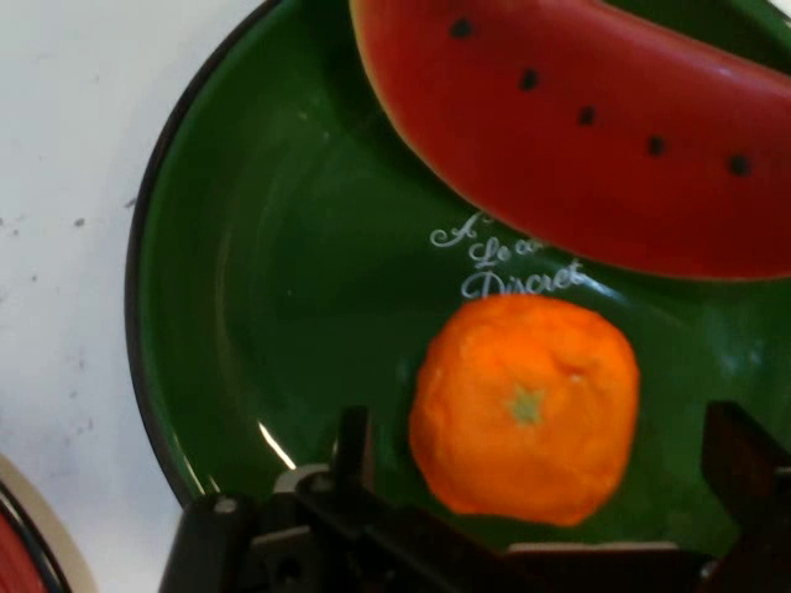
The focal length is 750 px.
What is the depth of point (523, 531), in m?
0.221
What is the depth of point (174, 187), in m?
0.224
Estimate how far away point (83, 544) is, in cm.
22.4
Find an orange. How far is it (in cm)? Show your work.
Position in the image: (523, 416)
Opposite edges: (510, 517), (538, 295)
Size in pixels = sqrt((538 - 510)^2 + (517 - 295)^2) = 224 px
Real size: about 5.7 cm
Distance from the camera = focal length * real size / size in pixels = 750 * 5.7 / 224 = 19.1 cm
